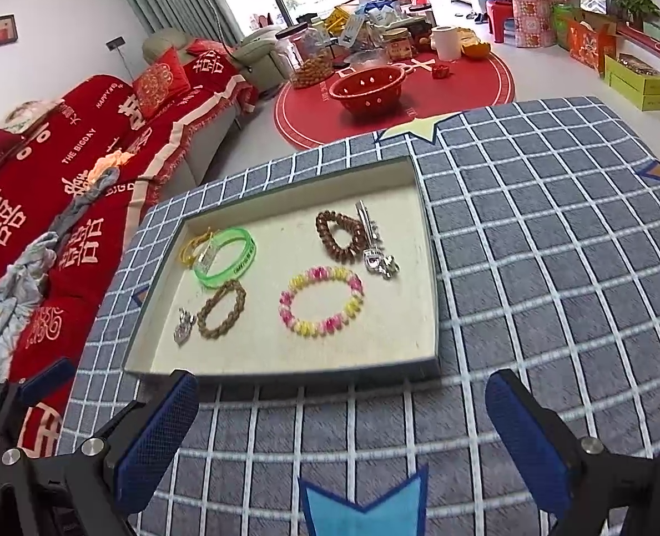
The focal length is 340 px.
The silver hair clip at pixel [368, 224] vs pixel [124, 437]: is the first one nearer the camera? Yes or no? no
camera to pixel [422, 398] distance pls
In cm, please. Its depth is about 20.7 cm.
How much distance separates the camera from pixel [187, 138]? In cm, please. 140.8 cm from the camera.
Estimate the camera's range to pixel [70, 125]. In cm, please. Around 137.4 cm.
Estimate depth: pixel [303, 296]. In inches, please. That's 11.6 in.
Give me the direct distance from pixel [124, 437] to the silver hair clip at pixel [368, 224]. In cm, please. My estimate is 26.8 cm.
